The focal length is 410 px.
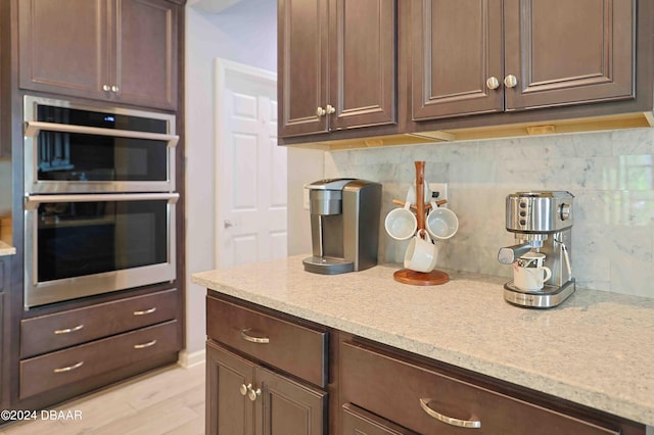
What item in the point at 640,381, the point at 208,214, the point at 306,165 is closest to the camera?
the point at 640,381

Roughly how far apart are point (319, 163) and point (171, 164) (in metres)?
1.19

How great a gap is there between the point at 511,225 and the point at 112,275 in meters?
2.27

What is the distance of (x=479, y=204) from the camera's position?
149 cm

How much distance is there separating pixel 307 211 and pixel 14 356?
1681mm

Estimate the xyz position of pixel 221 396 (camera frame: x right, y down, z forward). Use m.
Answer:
(-0.37, 0.63, 1.44)

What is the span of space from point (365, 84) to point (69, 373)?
2232 mm

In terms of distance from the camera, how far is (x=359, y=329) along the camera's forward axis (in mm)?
1002

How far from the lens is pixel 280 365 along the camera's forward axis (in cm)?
121

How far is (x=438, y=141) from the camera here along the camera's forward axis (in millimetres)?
1563

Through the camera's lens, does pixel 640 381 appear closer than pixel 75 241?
Yes

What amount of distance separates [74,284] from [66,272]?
0.08 m

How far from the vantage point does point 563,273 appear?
115 centimetres

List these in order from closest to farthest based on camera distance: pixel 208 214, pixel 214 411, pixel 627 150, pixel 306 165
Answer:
pixel 627 150 → pixel 214 411 → pixel 306 165 → pixel 208 214

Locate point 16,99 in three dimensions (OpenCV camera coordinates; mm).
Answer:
(-1571, -598, 2082)

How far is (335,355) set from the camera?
1.09 m

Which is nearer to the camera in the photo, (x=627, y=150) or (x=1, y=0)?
(x=627, y=150)

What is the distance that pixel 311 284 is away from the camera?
1371mm

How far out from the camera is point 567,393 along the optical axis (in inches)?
27.5

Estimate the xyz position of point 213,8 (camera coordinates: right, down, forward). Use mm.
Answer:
(-768, -1408, 2770)

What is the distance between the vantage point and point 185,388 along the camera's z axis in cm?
255

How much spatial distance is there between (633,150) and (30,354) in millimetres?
2784

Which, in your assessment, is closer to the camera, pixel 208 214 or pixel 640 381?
pixel 640 381
